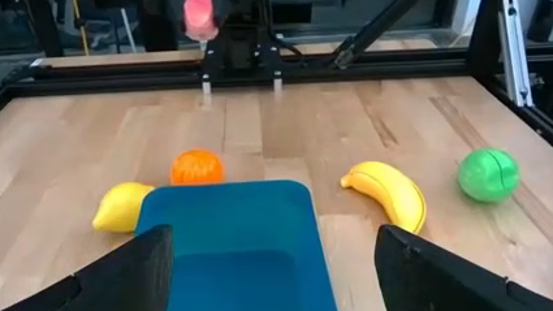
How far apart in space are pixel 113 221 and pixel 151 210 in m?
0.06

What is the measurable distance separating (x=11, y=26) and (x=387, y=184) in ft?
12.17

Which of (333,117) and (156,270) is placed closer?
(156,270)

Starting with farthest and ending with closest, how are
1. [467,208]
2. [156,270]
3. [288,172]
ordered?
1. [288,172]
2. [467,208]
3. [156,270]

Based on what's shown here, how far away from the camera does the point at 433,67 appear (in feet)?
2.22

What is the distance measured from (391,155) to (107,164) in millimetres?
325

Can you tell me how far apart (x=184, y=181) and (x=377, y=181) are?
0.18 meters

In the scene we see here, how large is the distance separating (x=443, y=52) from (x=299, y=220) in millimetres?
501

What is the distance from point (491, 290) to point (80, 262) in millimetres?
348

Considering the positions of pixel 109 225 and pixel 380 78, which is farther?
pixel 380 78

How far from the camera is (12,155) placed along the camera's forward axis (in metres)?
0.49

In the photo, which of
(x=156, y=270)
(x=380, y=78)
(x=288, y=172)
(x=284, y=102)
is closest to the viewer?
(x=156, y=270)

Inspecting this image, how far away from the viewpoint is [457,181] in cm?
44.7

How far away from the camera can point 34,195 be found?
1.385 ft

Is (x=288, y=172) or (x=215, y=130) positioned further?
(x=215, y=130)

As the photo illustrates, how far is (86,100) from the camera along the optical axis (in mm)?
616

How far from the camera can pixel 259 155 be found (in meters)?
0.49

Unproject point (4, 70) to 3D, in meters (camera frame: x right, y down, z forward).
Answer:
(-2.123, -0.663, 3.120)

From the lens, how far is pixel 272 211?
344 millimetres

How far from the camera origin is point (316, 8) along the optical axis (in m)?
0.89

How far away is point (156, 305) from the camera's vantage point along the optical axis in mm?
86

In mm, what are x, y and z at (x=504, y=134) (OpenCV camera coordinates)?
(271, -24, 529)

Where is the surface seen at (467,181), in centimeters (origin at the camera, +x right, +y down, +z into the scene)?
(17.8, 2.5, 40.9)
